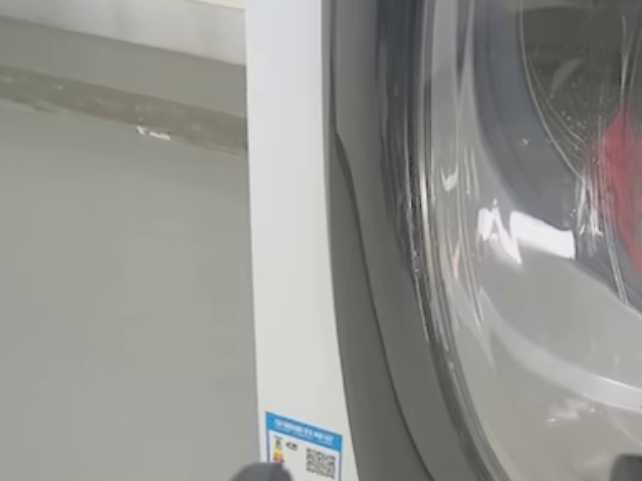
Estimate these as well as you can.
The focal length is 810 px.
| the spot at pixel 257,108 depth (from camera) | 53.0 cm |
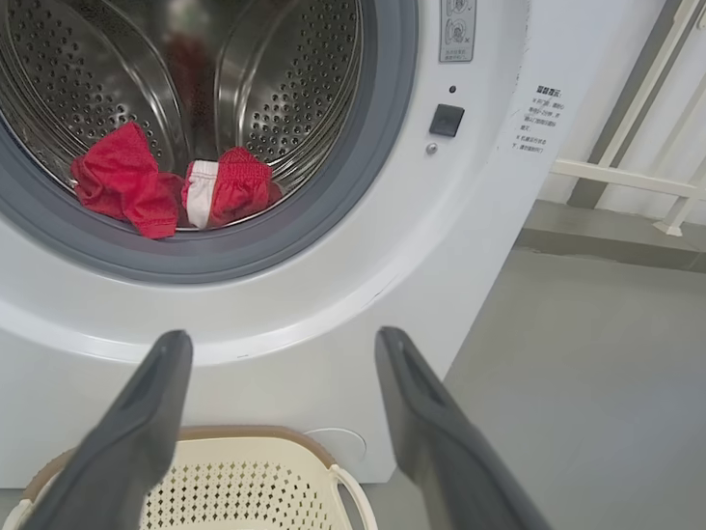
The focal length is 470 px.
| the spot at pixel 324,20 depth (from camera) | 61.3 cm |
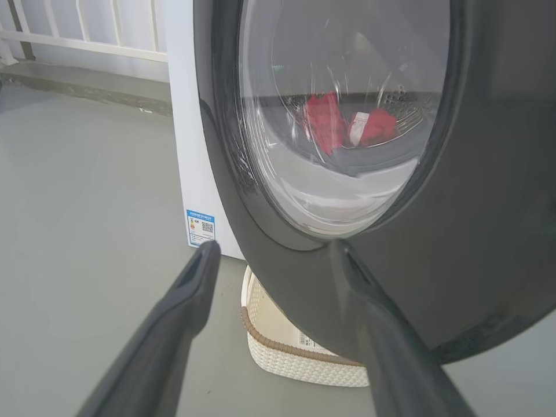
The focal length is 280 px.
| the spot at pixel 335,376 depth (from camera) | 42.6 cm |
